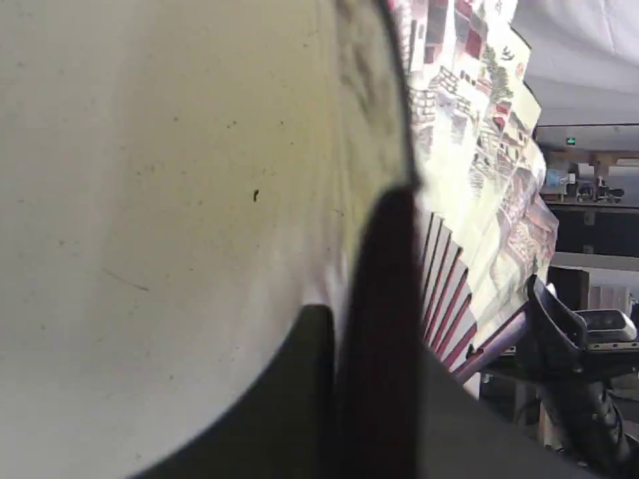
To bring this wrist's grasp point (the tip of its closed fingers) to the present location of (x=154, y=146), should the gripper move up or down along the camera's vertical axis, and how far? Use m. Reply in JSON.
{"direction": "up", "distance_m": 0.048}

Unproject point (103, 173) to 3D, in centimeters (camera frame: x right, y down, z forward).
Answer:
(-5.2, -1.6, 14.7)

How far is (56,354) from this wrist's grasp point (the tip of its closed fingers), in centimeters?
6.7

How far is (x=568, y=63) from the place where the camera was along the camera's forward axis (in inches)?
94.50

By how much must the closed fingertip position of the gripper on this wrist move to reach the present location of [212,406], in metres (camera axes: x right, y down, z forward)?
(-0.040, 0.031, 0.073)

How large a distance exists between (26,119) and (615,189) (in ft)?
20.613

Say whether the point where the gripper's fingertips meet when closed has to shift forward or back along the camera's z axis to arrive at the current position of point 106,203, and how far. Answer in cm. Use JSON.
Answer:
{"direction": "forward", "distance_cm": 2.6}

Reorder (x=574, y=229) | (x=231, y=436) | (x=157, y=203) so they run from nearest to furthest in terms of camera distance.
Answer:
(x=231, y=436)
(x=157, y=203)
(x=574, y=229)

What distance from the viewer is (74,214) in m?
0.140

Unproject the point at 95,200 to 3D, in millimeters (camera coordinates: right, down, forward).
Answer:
(-53, -9, 146)

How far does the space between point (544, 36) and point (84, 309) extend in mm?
2420

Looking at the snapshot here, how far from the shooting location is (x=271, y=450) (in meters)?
0.068

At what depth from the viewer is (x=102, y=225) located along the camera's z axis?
14.8 cm

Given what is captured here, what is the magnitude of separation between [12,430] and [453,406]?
0.099m

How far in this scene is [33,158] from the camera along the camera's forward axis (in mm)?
129

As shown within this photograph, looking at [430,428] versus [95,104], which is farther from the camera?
[95,104]

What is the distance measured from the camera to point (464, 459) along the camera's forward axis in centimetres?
6.5

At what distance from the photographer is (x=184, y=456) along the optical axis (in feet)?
0.222

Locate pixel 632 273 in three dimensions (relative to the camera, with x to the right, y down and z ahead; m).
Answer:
(2.803, 0.300, 5.355)

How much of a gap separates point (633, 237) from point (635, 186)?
0.478 metres

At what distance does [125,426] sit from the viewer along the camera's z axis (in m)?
0.163

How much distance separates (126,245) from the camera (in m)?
0.156

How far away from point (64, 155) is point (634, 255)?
6.198 m

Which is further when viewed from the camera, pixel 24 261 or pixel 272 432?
pixel 24 261

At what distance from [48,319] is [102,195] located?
31mm

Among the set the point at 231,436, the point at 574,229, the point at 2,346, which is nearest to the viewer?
the point at 231,436

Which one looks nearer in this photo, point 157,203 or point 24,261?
point 24,261
